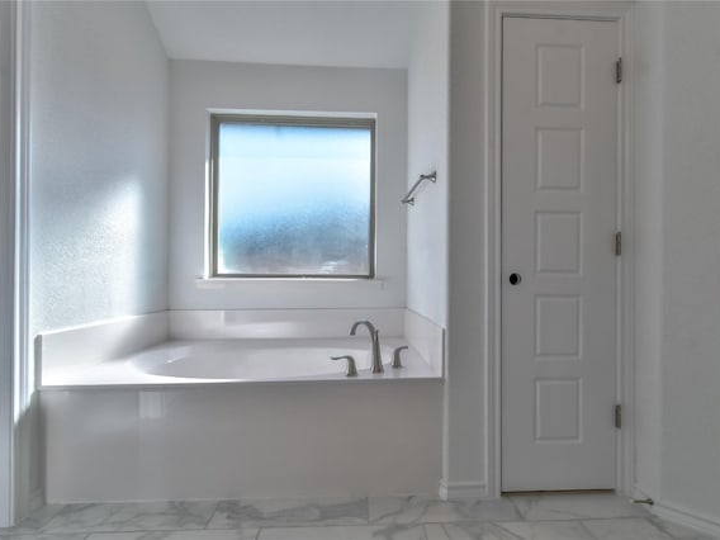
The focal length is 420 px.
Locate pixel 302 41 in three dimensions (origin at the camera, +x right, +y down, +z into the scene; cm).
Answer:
(-35, -138, 251)

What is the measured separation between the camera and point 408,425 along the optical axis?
1.70 m

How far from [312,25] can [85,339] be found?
2060 mm

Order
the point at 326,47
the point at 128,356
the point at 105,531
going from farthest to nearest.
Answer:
1. the point at 326,47
2. the point at 128,356
3. the point at 105,531

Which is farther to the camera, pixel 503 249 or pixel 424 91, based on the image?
pixel 424 91

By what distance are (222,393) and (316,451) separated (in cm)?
44

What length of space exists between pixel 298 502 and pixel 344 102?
224 cm

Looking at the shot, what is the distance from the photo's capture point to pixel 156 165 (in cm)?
247

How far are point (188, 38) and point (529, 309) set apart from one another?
2431 mm

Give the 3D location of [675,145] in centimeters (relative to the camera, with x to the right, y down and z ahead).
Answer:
(121, -48, 158)

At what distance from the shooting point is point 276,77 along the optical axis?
2631mm

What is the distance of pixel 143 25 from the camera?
7.67ft

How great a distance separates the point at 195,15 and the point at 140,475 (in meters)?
2.37

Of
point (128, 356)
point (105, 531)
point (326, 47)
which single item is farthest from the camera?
point (326, 47)

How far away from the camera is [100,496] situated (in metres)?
1.65

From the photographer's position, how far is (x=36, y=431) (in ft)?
5.28

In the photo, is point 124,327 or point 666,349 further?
point 124,327

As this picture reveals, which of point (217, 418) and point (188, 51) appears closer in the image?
point (217, 418)

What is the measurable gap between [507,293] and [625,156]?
762 millimetres

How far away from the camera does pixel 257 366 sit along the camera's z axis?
238 cm

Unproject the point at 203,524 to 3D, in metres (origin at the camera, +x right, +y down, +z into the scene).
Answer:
(-0.57, 0.93, 1.54)

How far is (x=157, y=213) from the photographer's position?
2.51m

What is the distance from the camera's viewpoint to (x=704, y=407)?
152 centimetres
